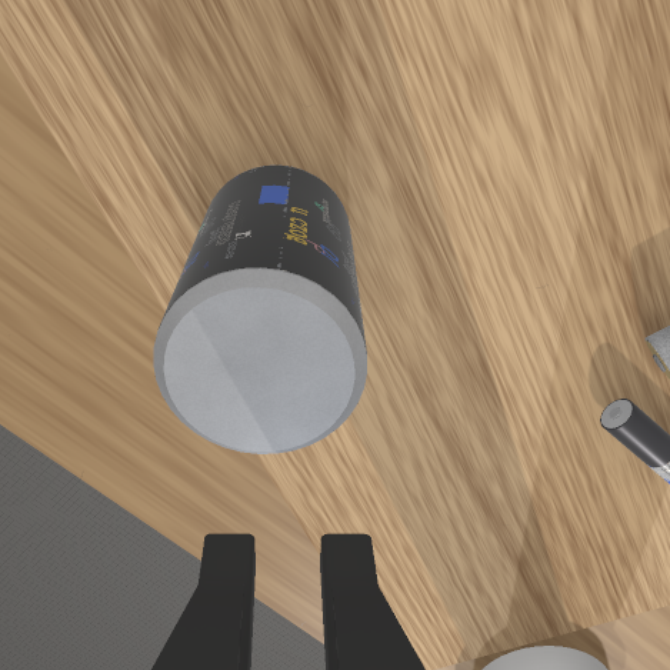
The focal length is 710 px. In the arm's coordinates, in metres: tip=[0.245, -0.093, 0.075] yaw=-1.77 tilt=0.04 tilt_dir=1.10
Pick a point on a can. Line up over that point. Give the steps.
Can: at (266, 317)
Where the gripper would land: (297, 331)
Gap right in the image ≈ -0.009 m
Gap up in the image ≈ 0.004 m
Image right, in the arm's axes = (cos(yaw), sin(yaw)) = (cos(-1.77), sin(-1.77)) = (-0.198, -0.980)
Image up, in the arm's axes = (-sin(yaw), cos(yaw)) = (0.980, -0.198)
Move = gap right · image right + gap up · image up = -0.009 · (-0.198, -0.980) + 0.004 · (0.980, -0.198) = (0.006, 0.008) m
New position = tip + move = (0.245, -0.093) + (0.006, 0.008) = (0.251, -0.085) m
Length of the move = √(0.006² + 0.008²) = 0.010 m
Lined up already (within 0.02 m)? 0.010 < 0.02, so yes
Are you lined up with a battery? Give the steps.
Battery: at (639, 435)
Where the gripper would land: (297, 331)
Gap right in the image ≈ 0.162 m
Gap up in the image ≈ -0.109 m
Image right, in the arm's axes = (cos(yaw), sin(yaw)) = (cos(-1.77), sin(-1.77)) = (-0.198, -0.980)
Image up, in the arm's axes = (-sin(yaw), cos(yaw)) = (0.980, -0.198)
Move = gap right · image right + gap up · image up = 0.162 · (-0.198, -0.980) + (-0.109) · (0.980, -0.198) = (-0.139, -0.137) m
New position = tip + move = (0.245, -0.093) + (-0.139, -0.137) = (0.106, -0.230) m
Length of the move = √((-0.139)² + (-0.137)²) = 0.195 m
Lined up (within 0.02 m)? 0.195 ≥ 0.02, so no
